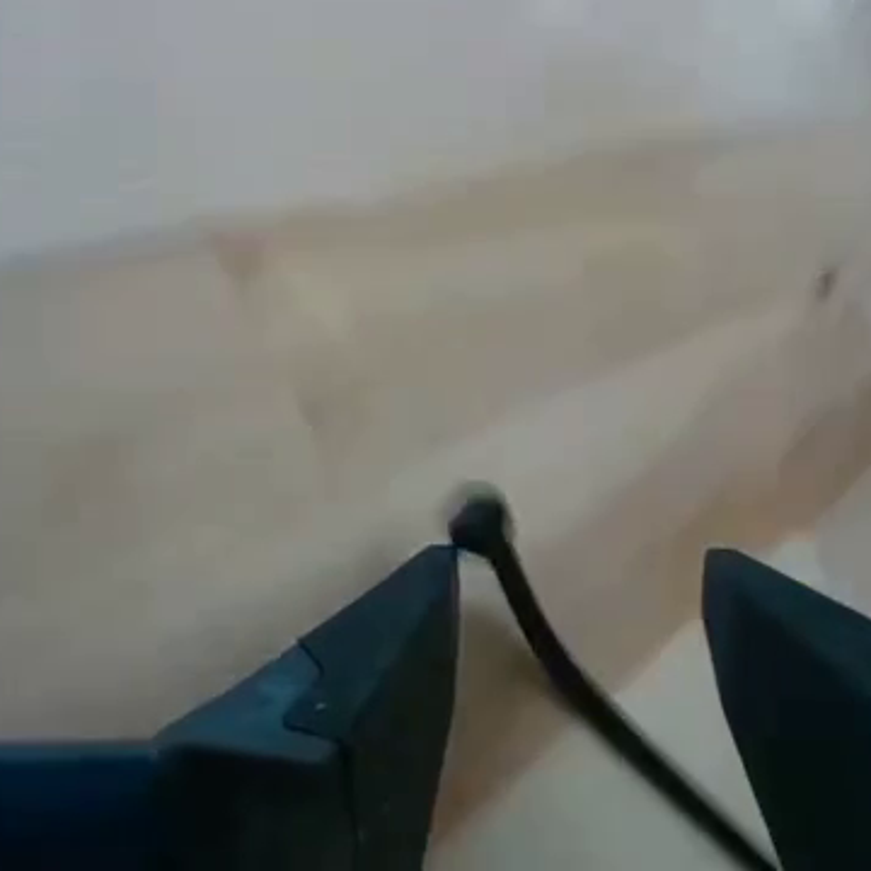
1. Quick sanity check: is the thin black plastic ziptie closer than 5.3 cm to the end effector tips?
Yes.
